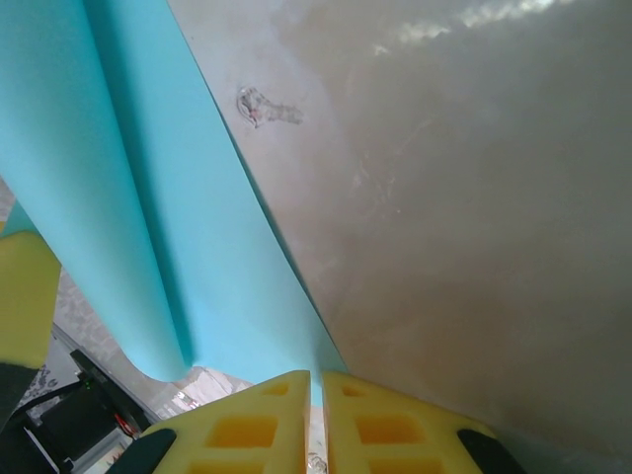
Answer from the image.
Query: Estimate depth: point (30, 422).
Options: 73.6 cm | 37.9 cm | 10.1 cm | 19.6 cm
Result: 37.9 cm
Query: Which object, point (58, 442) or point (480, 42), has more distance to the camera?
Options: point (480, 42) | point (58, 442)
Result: point (58, 442)
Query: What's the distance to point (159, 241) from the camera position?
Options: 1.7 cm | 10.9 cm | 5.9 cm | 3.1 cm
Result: 10.9 cm
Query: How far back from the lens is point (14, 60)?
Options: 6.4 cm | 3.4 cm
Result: 6.4 cm
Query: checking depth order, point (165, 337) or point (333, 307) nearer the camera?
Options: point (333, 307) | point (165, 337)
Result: point (333, 307)
